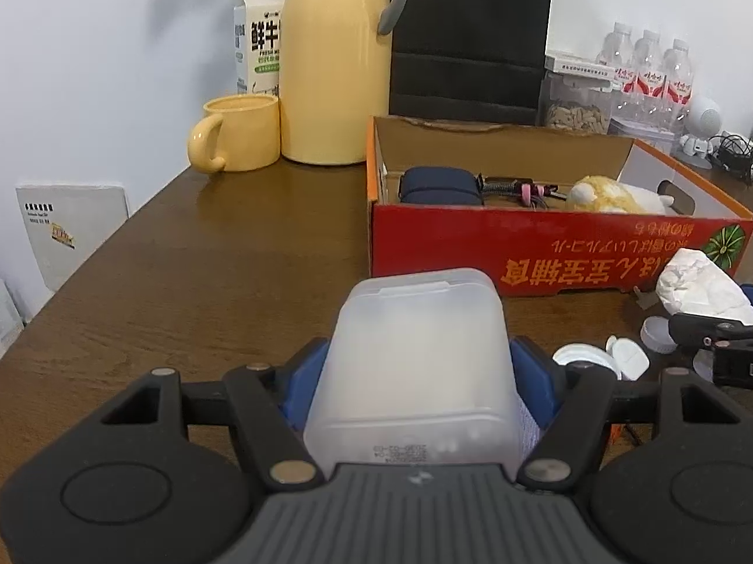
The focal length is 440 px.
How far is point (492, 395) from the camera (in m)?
0.100
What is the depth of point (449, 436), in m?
0.091
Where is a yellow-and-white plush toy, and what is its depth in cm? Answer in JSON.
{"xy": [597, 192], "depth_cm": 34.7}
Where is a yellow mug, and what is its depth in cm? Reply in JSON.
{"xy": [241, 123], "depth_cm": 45.5}
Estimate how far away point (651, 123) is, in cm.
65.6
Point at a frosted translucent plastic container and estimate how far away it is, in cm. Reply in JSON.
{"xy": [416, 383], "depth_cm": 10.4}
